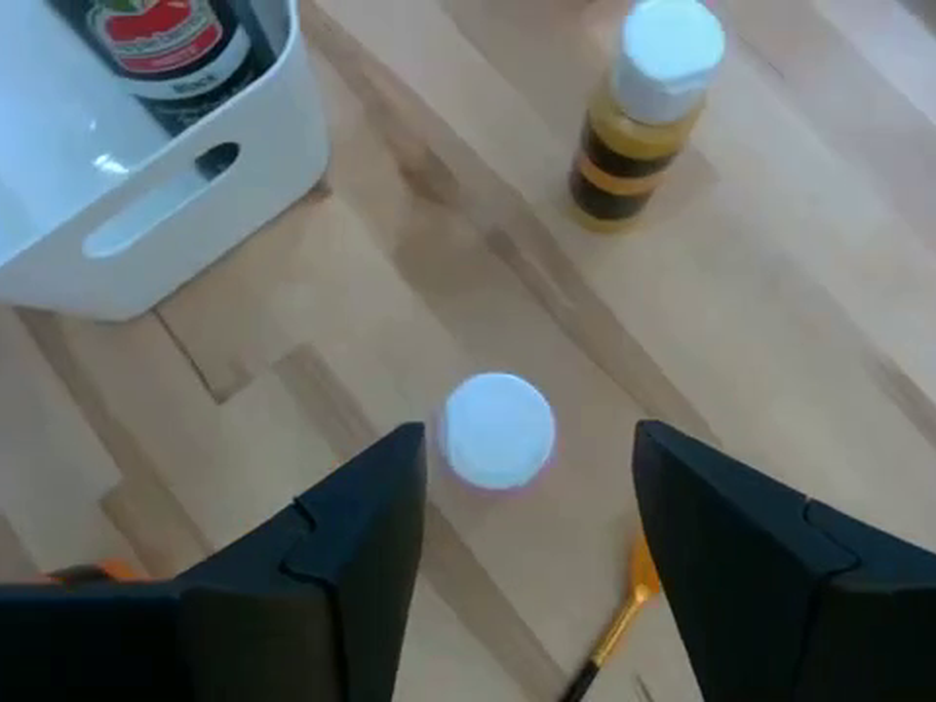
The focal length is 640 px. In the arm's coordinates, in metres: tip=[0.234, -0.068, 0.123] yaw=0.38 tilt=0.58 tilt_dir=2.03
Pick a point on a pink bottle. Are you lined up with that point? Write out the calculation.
Pink bottle: at (498, 428)
Spot straight below the gripper: (539, 460)
Offset right in the image ≈ -0.010 m
Offset up in the image ≈ 0.007 m
Image right, in the arm's axes = (cos(yaw), sin(yaw)) = (cos(0.38), sin(0.38)) = (0.929, 0.371)
Image up, in the arm's axes = (-sin(yaw), cos(yaw)) = (-0.371, 0.929)
Move = offset right * image right + offset up * image up = -0.010 * (0.929, 0.371) + 0.007 * (-0.371, 0.929) = (-0.012, 0.003) m
Target = tip + move = (0.234, -0.068) + (-0.012, 0.003) = (0.222, -0.065) m
Distance to move = sqrt((-0.012)^2 + 0.003^2) = 0.012 m
Lined up (within 0.02 m)? 0.012 < 0.02, so yes
